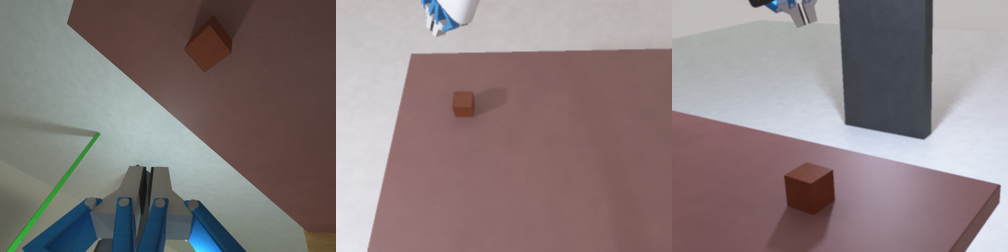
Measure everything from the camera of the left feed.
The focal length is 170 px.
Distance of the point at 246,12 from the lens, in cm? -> About 21.6 centimetres.
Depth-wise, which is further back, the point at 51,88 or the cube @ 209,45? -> The point at 51,88.
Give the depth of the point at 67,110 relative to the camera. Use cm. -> About 155.4 centimetres.
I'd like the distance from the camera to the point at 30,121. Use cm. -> About 189.1 centimetres.
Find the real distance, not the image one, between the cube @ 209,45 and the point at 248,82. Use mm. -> About 105 millimetres.
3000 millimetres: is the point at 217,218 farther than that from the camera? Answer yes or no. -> No.
